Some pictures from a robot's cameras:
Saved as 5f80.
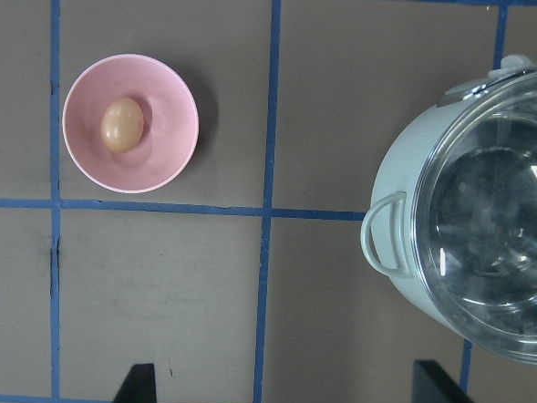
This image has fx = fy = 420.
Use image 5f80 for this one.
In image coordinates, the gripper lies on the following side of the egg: right.
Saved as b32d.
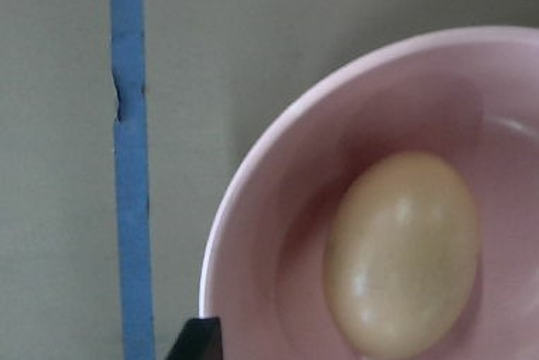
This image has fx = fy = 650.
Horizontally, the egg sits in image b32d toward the right.
